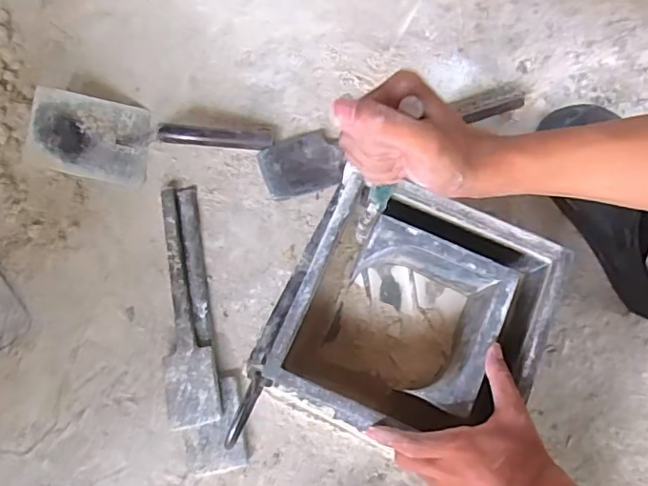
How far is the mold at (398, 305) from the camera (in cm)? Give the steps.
Endpoints: (226, 446), (567, 250)
Actual span ≈ 40.0 cm
Span in pixels = sqrt((567 - 226)^2 + (446 - 250)^2) = 393 px
Focal length ≈ 540 px
Depth = focal length * actual span / span in pixels = 540 * 40.0 / 393 = 55.0 cm
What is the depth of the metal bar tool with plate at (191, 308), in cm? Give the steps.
Endpoints: (172, 186), (197, 427)
Actual span ≈ 27.8 cm
Span in pixels = sqrt((197 - 172)^2 + (427 - 186)^2) = 242 px
Depth = focal length * actual span / span in pixels = 540 * 27.8 / 242 = 62.0 cm
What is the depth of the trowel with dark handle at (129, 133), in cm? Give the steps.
Endpoints: (33, 98), (272, 144)
Actual span ≈ 29.9 cm
Span in pixels = sqrt((272 - 33)^2 + (144 - 98)^2) = 243 px
Depth = focal length * actual span / span in pixels = 540 * 29.9 / 243 = 66.4 cm
